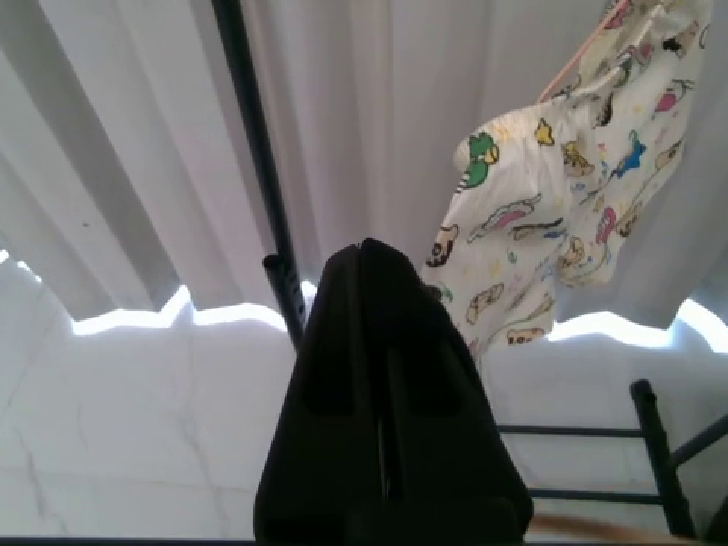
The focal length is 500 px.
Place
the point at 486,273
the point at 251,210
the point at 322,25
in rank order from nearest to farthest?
1. the point at 486,273
2. the point at 322,25
3. the point at 251,210

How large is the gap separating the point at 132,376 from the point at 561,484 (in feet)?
3.600

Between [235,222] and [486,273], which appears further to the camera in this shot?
[235,222]

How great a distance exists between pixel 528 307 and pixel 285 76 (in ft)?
2.110

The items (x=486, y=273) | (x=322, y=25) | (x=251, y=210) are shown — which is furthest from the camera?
(x=251, y=210)

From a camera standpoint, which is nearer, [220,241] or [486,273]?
[486,273]

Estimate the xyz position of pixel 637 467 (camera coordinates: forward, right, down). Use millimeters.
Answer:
(1146, 597, 430)

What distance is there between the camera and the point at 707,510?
3.552 feet

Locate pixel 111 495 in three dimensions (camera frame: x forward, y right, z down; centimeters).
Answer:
(113.5, -61.1, 53.7)

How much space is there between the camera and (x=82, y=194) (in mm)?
1140

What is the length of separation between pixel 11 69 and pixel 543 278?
1.010 metres

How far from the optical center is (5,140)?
100.2 centimetres

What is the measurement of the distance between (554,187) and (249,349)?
1.098 m

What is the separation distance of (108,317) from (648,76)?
1.407m

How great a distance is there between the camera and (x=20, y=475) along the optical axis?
115.8 cm

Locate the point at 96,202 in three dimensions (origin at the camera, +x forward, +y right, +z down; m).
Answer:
(1.157, -0.660, -0.174)

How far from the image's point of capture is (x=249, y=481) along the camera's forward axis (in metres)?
1.140

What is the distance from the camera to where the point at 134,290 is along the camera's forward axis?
1.368 metres

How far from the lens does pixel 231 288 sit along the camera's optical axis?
143.0cm

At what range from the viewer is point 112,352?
1340mm

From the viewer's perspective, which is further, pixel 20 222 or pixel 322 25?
pixel 20 222

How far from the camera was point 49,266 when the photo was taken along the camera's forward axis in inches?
51.08

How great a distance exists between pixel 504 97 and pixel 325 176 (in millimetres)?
433
